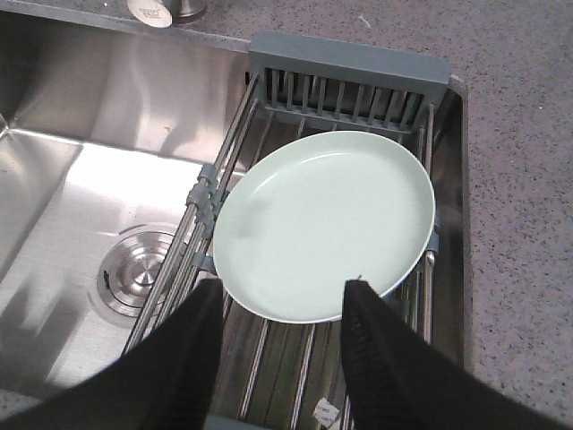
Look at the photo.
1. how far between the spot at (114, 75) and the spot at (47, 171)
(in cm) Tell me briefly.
~20.1 cm
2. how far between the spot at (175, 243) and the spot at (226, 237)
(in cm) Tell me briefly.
~5.2 cm
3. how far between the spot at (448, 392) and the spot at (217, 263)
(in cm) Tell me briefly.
~28.0 cm
